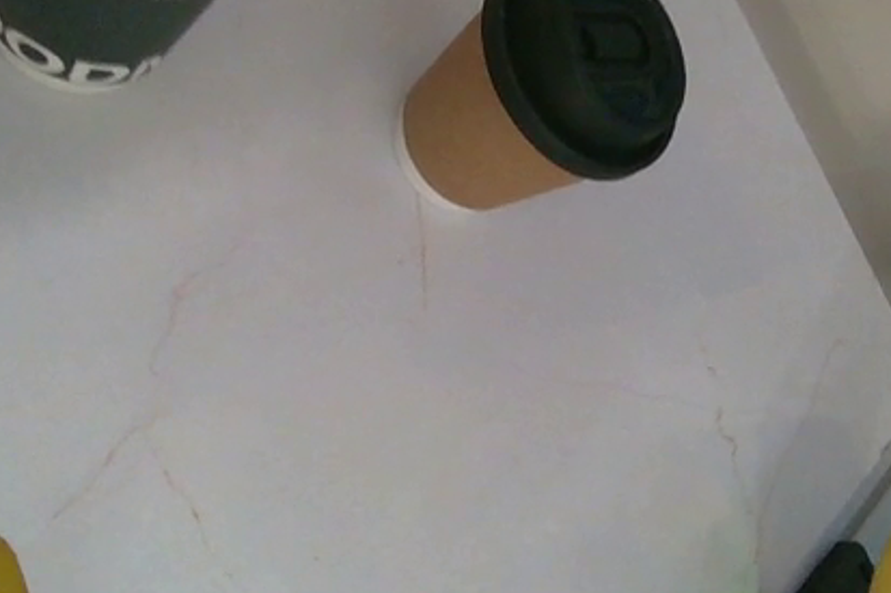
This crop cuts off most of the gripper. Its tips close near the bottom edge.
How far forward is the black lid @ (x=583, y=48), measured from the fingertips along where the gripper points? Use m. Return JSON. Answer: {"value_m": 0.218}
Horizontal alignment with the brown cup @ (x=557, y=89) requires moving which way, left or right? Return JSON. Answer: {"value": "right"}
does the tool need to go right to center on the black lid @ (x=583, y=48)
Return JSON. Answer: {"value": true}
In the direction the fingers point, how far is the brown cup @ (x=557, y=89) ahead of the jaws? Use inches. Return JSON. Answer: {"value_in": 8.2}
